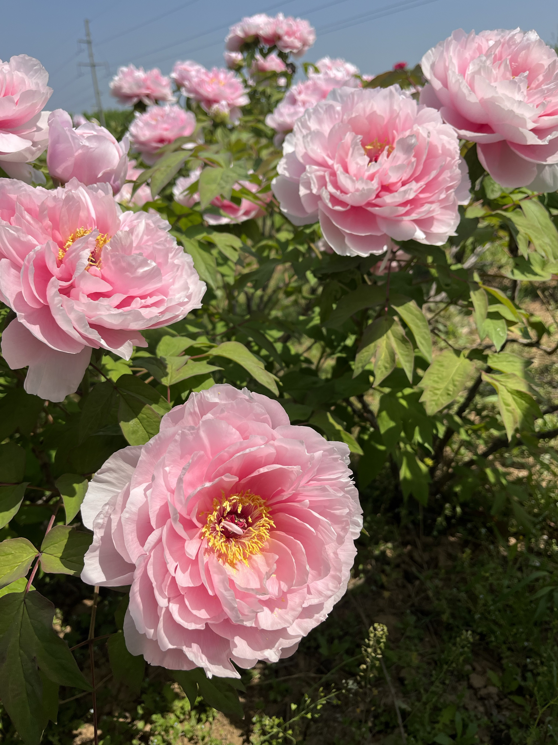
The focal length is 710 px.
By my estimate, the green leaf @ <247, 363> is 537 millimeters from the camera.
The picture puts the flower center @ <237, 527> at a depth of 413 millimeters.
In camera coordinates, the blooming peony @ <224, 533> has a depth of 426 millimeters.
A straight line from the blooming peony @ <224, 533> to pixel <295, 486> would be 53 millimeters long.
